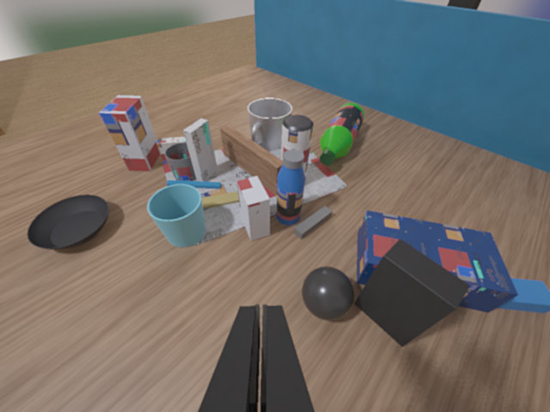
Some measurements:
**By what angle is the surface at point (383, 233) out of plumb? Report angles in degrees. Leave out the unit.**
90

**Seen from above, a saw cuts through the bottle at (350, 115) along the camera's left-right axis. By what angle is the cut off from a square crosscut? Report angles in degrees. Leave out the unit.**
24

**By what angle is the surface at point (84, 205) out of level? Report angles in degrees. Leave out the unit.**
50

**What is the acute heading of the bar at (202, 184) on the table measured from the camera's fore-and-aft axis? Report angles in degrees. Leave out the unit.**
89

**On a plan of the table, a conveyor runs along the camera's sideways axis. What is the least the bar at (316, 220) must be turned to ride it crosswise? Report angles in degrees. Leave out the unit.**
47

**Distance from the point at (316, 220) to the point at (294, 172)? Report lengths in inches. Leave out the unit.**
4

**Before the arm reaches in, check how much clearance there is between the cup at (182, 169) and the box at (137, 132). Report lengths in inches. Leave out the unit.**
2

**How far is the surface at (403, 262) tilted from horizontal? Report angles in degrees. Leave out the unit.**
1

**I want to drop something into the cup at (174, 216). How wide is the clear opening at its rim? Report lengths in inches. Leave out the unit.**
3

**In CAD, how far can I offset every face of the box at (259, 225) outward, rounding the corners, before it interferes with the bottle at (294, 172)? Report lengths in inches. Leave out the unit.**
1

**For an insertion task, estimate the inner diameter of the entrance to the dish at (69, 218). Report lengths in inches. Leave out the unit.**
4

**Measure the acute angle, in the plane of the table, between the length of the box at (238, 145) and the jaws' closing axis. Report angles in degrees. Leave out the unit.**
49

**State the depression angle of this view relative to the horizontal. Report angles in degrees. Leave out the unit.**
47

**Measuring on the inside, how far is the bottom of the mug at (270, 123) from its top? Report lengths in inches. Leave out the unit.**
3

